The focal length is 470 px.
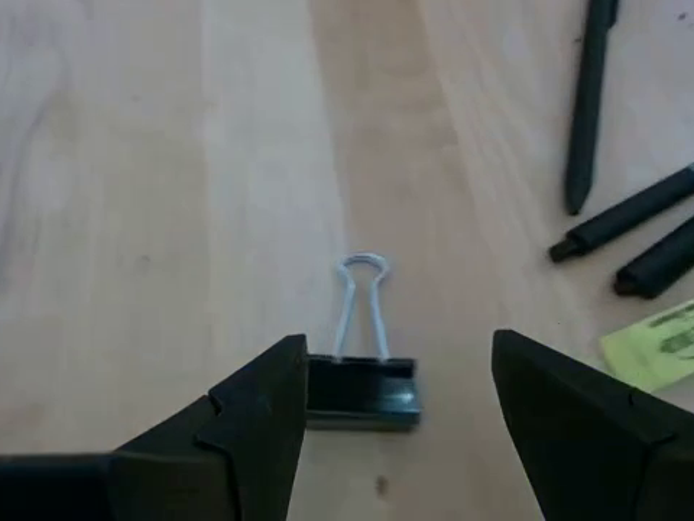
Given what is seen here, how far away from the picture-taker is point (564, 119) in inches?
7.09

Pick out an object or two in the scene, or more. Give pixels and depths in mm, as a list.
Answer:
- black binder clip (362, 394): 129 mm

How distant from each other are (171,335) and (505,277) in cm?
10.6

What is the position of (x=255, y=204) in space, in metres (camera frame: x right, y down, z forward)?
(-0.031, -0.019, 0.160)

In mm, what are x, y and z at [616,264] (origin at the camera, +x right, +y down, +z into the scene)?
(90, 1, 154)

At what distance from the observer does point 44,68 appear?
0.601ft

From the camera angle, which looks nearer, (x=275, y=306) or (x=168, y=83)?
(x=275, y=306)

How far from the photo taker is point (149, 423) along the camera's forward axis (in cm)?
13.0

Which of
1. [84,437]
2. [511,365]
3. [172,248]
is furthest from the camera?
[172,248]

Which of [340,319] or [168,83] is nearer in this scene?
[340,319]

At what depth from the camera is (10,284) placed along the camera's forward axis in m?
0.146

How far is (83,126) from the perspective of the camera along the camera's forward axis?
0.172 meters

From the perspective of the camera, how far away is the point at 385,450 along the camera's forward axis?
0.129m

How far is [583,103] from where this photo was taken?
0.177 metres

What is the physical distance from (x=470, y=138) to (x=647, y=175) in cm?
6.6

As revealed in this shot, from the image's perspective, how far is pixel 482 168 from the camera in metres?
0.169

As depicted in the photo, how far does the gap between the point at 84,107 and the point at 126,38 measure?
3.8 cm
